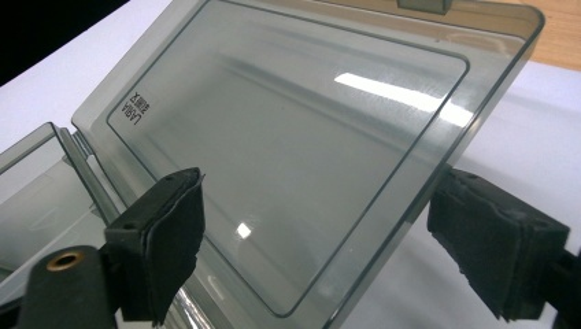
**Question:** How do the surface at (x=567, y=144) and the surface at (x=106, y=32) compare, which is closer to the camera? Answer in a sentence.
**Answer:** Out of the surface at (x=567, y=144) and the surface at (x=106, y=32), closest to the camera is the surface at (x=567, y=144).

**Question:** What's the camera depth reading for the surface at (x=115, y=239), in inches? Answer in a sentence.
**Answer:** The surface at (x=115, y=239) has a depth from the camera of 2.4in.

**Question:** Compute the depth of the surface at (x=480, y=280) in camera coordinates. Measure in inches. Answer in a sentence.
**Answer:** The surface at (x=480, y=280) has a depth from the camera of 2.8in.

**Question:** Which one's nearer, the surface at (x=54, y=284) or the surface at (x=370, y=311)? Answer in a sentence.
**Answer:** Of the surface at (x=370, y=311) and the surface at (x=54, y=284), the one nearer the lens is the surface at (x=54, y=284).

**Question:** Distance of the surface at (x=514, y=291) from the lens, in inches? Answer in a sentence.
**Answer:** The surface at (x=514, y=291) sits 2.4in from the camera.

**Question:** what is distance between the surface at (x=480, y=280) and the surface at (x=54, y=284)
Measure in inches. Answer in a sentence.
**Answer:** Between the surface at (x=480, y=280) and the surface at (x=54, y=284), the distance is 3.6in.

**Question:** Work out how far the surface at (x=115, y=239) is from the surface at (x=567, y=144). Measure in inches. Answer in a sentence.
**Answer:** The real-world distance between the surface at (x=115, y=239) and the surface at (x=567, y=144) is approximately 6.4in.

